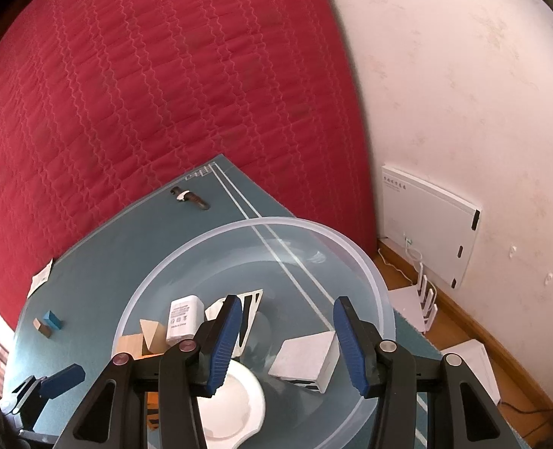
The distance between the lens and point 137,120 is 47.2 centimeters.
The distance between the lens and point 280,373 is 12.4 centimeters.
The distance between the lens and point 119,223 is 46.9 centimeters.
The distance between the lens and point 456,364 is 5.4 centimeters.
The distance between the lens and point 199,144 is 56.7 centimeters.
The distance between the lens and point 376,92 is 61.4 centimeters.
